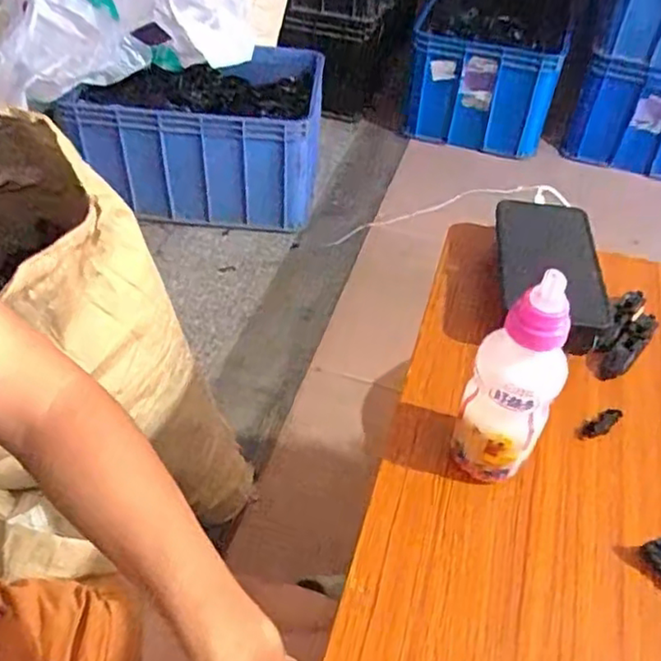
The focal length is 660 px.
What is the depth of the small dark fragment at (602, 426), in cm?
46.8
